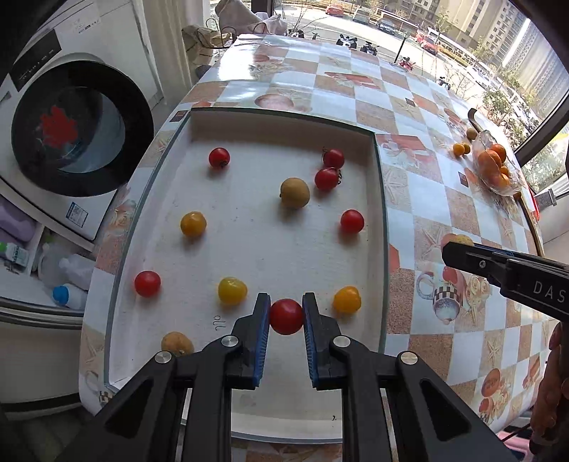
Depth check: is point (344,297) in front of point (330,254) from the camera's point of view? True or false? true
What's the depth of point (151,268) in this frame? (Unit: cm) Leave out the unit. 17.1
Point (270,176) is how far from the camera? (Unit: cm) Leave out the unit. 21.0
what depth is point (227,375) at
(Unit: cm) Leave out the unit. 6.2
